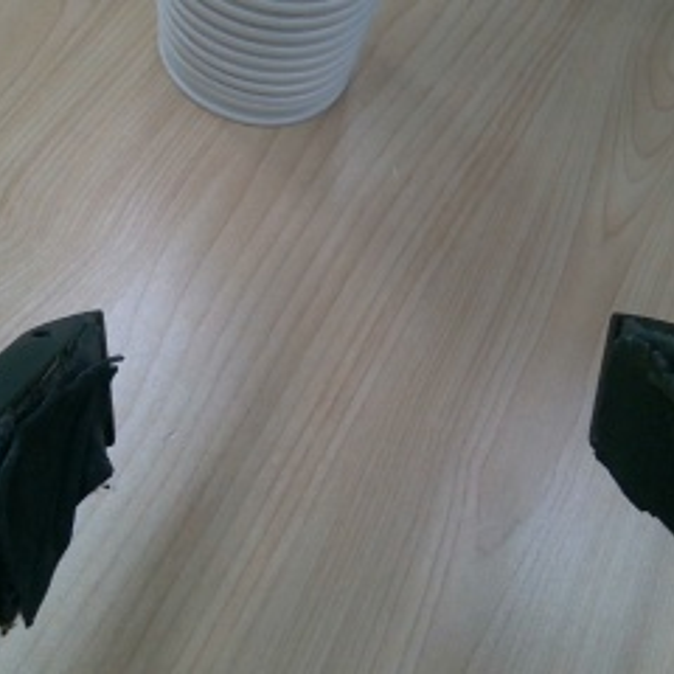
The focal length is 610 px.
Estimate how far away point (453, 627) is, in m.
0.167
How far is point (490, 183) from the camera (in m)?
0.225
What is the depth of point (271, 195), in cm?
20.7
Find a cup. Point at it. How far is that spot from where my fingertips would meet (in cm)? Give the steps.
Where the fingertips would meet: at (343, 377), depth ~ 11.4 cm
Cup: at (256, 54), depth ~ 18.8 cm
Ahead = object depth - fingertip depth = 18.8 - 11.4 = 7.4 cm
Right of the fingertips ~ -2.0 cm
Down from the fingertips ~ -9.5 cm
Total distance = sqrt(ahead**2 + right**2 + down**2) = sqrt(7.4**2 + (-2.0)**2 + (-9.5)**2) = 12.2 cm
